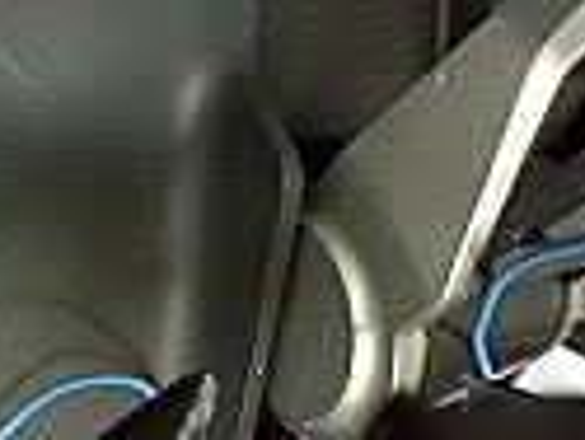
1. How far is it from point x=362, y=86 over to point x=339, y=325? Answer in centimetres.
roughly 17.8cm
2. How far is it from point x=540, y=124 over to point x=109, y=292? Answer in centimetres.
roughly 17.8cm
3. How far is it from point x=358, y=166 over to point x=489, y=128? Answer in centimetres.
roughly 4.9cm
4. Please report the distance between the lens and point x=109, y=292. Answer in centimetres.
roughly 18.0cm
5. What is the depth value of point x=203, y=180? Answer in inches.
roughly 7.5in
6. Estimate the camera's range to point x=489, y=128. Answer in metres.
roughly 0.149m
